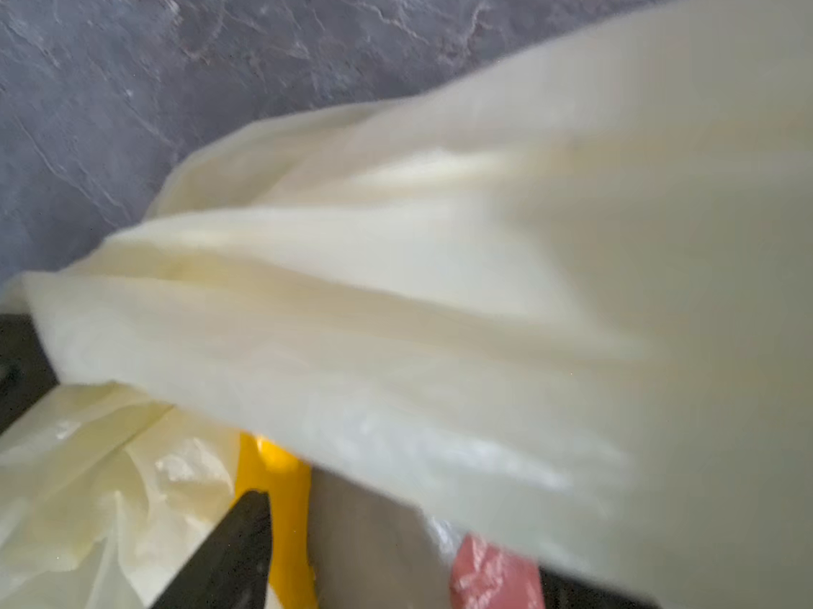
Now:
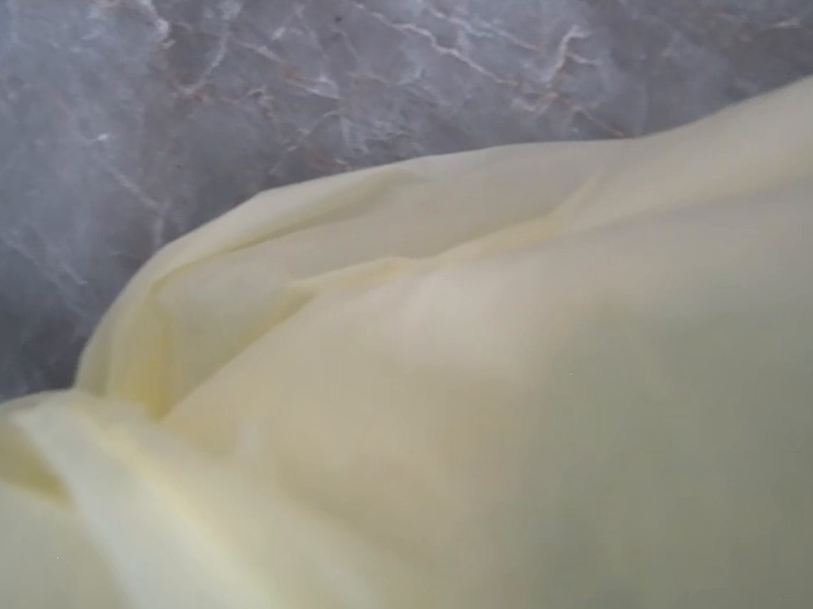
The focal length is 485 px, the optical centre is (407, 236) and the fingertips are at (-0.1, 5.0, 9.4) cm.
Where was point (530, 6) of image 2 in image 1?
out of view
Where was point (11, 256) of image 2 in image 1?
[60, 186]
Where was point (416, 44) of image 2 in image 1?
[367, 17]
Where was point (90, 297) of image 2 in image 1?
[124, 214]
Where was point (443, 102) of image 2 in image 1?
[387, 60]
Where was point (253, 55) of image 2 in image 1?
[244, 27]
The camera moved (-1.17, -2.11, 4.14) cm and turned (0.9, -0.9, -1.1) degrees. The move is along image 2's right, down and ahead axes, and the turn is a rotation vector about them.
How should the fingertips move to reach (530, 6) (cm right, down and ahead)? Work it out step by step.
Same point in image 1: out of view, so can't triangulate
Depth by eye ≈ 11.8 cm
Right of the camera ≈ 3.0 cm
Down from the camera ≈ -5.3 cm
From the fingertips = (right, down, depth) - fingertips = (3.0, -5.3, 11.8) - (-0.1, 5.0, 9.4) = (3.1, -10.3, 2.4) cm
Between the fingers? no
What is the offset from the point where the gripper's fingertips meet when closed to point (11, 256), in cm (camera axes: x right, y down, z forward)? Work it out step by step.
Same point in image 1: (60, 186)
Lens distortion: small
With the camera's turn undone = (60, 186) rotated by (-0.9, 0.9, 1.1) degrees = (73, 188)
Shift in y = 188 - 256 = -68 px
Pixels from centre = 188 - 236 = -48 px
Depth = (focal length × move down - pixels from centre × move ahead) / shift = (485 × (-2.11) - (-48) × 4.14) / (-68) = (-1023.35 - (-198.72)) / (-68) = -824.63 / (-68) = 12.1 cm
Right of the camera = (x - centre x) × depth / focal length = (11 - 407) × 12.1 / 485 = -9.9 cm
Down from the camera = (y - centre y) × depth / focal length = (256 - 236) × 12.1 / 485 = 0.5 cm
From the fingertips = (right, down, depth) - fingertips = (-9.9, 0.5, 12.1) - (-0.1, 5.0, 9.4) = (-9.8, -4.5, 2.7) cm
Between the fingers? no
